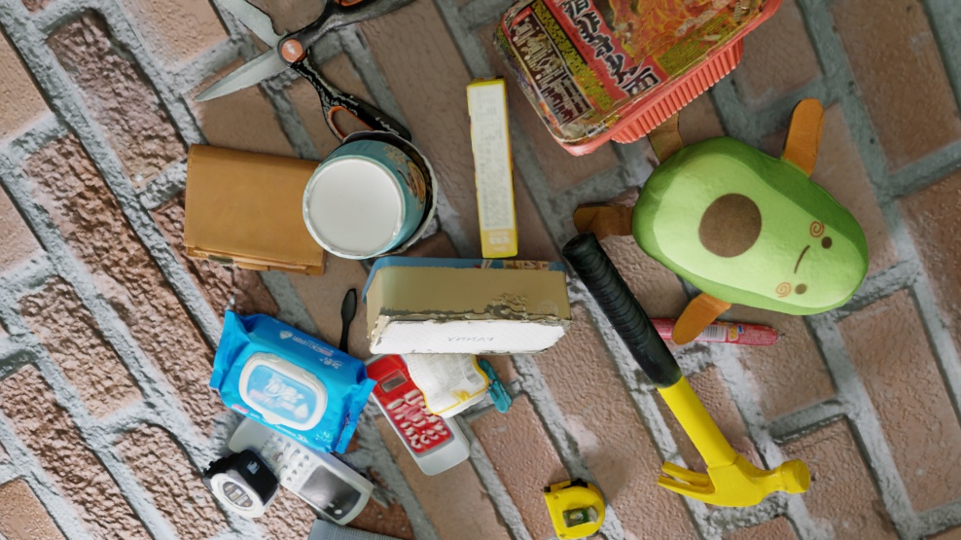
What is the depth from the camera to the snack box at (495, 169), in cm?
74.6
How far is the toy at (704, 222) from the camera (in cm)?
74.2
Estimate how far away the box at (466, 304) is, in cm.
76.1
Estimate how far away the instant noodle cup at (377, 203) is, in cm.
72.6
